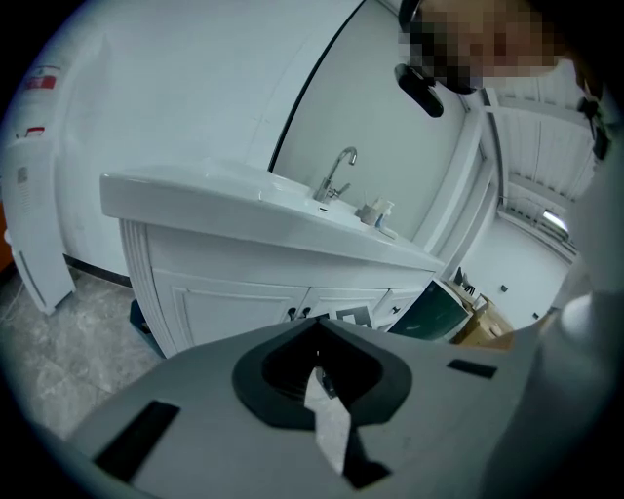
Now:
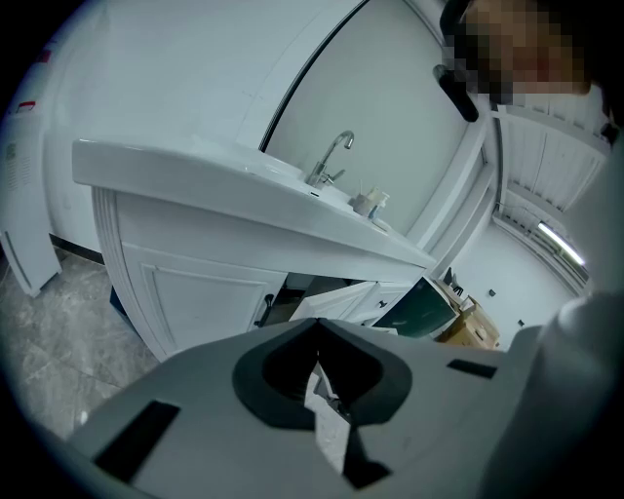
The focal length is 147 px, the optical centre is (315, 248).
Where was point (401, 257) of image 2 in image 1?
[409, 265]
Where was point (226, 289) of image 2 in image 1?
[252, 305]
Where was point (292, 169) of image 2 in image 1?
[300, 186]
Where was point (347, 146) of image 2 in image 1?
[351, 162]
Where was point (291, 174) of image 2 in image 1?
[299, 192]
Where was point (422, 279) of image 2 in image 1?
[432, 282]
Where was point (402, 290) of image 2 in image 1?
[413, 295]
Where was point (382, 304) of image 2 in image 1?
[395, 310]
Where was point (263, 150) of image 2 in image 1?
[271, 170]
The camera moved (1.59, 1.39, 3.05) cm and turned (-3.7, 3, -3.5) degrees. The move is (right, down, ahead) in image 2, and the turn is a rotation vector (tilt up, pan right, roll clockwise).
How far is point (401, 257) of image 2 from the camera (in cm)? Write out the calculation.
Same point in image 1: (409, 265)
Lens distortion: too large to triangulate
Estimated depth ≈ 36.8 cm
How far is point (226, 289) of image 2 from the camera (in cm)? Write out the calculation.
Same point in image 1: (252, 305)
Lens distortion: too large to triangulate
Estimated depth ≈ 24.2 cm
